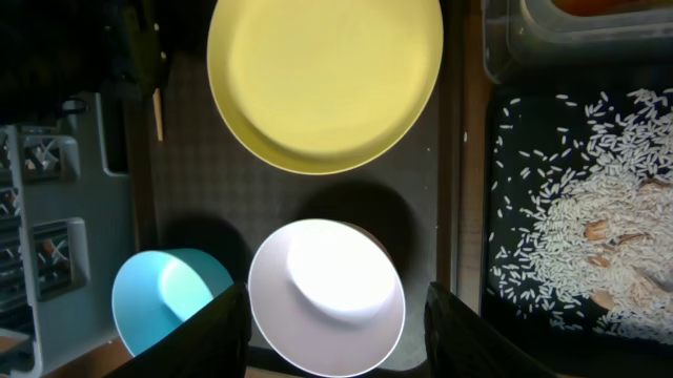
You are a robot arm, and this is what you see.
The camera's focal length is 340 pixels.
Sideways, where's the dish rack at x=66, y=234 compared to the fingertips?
22.8 cm to the left
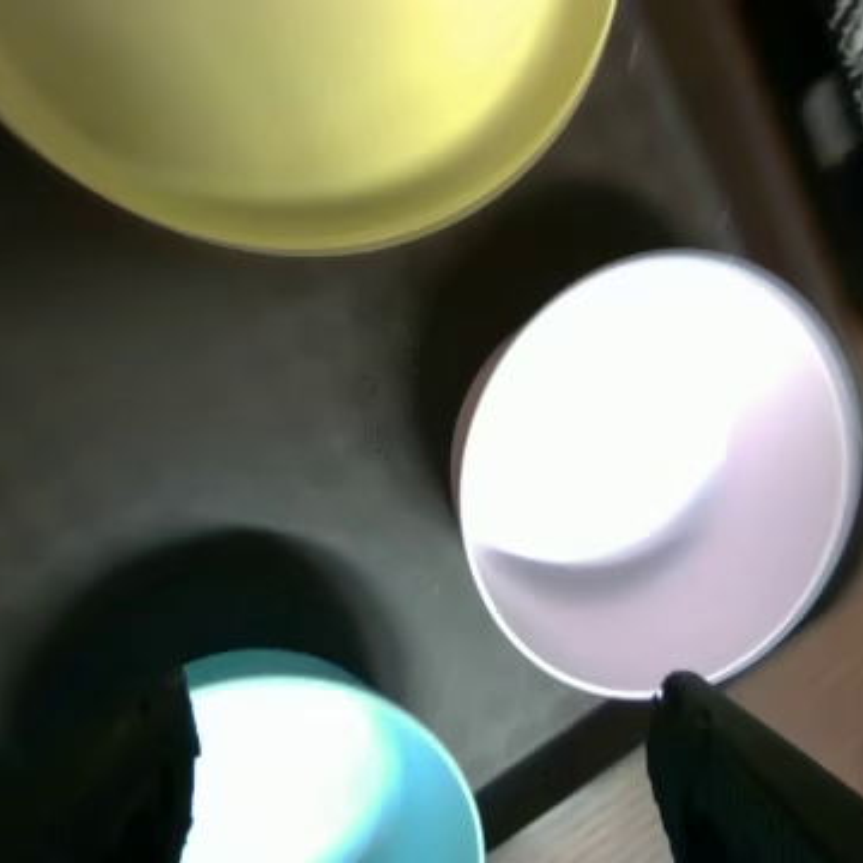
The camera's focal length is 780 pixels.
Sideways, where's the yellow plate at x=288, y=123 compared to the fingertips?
3.7 cm to the left
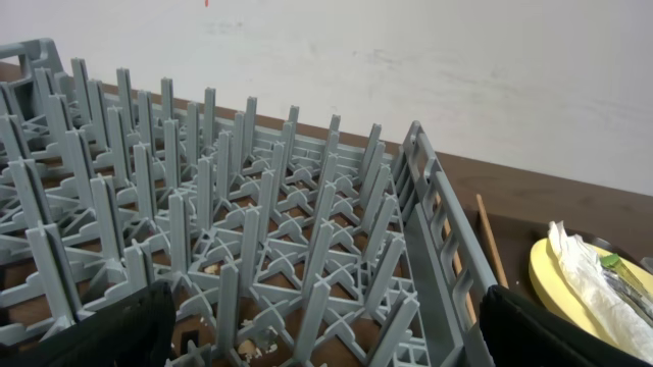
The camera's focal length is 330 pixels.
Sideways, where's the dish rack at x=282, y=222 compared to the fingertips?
4.9 cm to the left
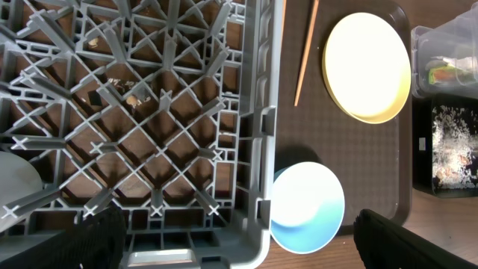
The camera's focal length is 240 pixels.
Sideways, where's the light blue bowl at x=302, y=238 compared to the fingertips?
8.6 cm to the right
